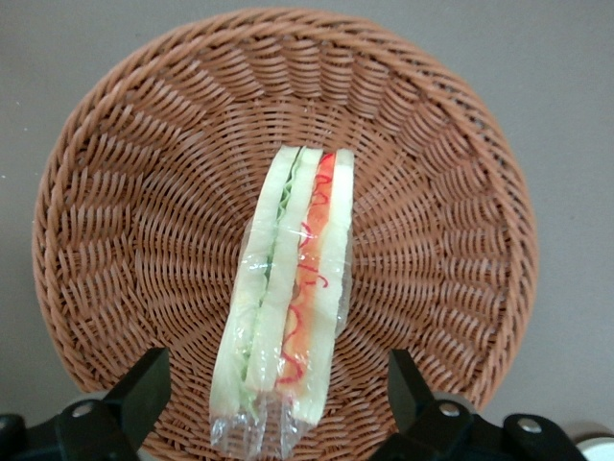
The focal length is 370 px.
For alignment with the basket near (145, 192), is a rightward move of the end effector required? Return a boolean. false
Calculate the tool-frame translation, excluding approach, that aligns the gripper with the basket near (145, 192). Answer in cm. Move the gripper 10.0 centimetres left and 6.6 centimetres up.
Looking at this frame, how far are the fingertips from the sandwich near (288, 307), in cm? Something like 2.1 centimetres.
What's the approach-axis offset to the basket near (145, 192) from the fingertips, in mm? That'd be 104 millimetres.
